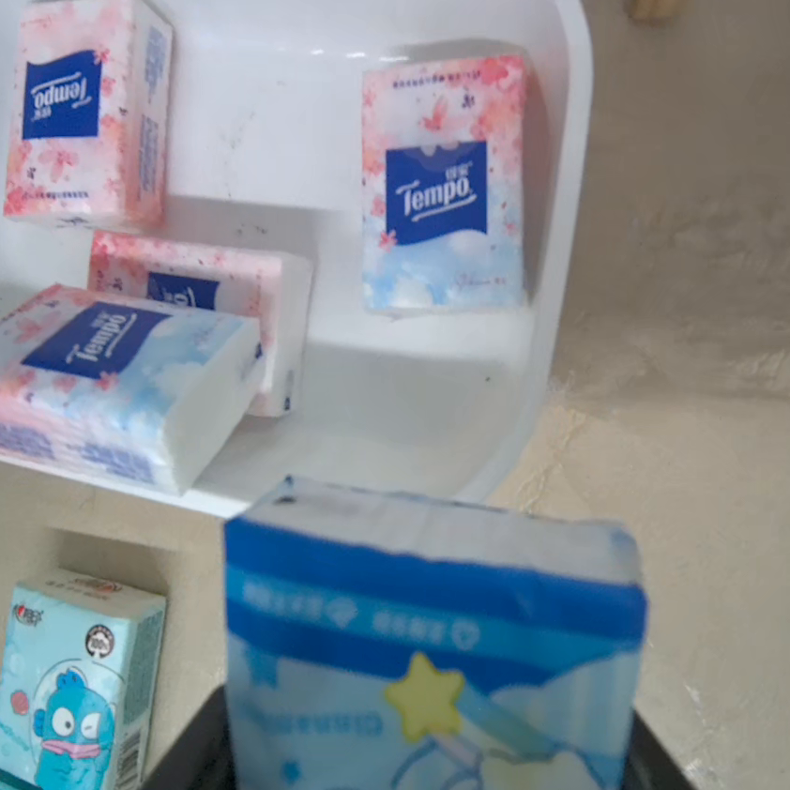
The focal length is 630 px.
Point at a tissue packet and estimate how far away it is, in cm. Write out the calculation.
Pixel: (435, 631)
Opposite edges: (228, 704), (631, 704)
Size in the image = 631 - 228 = 403 px
Real size ~ 4.5 cm
Depth = focal length * real size / size in the image = 630 * 4.5 / 403 = 7.0 cm
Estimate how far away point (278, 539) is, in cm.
7.0
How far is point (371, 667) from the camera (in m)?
0.069
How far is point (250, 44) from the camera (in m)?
0.247
